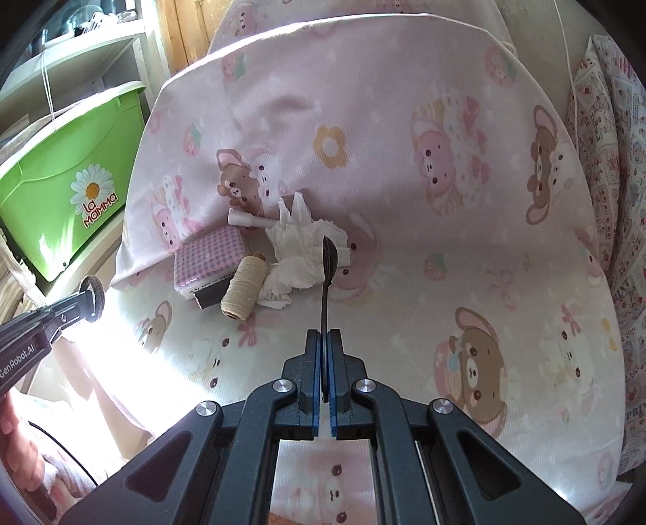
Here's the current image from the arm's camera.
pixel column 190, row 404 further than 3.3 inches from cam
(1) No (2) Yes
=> 2
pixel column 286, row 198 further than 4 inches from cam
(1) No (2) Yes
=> 2
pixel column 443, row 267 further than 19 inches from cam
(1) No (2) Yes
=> 1
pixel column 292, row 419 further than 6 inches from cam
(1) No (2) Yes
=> 1
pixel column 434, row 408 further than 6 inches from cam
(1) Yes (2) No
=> 2
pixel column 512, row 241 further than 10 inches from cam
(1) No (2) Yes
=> 1
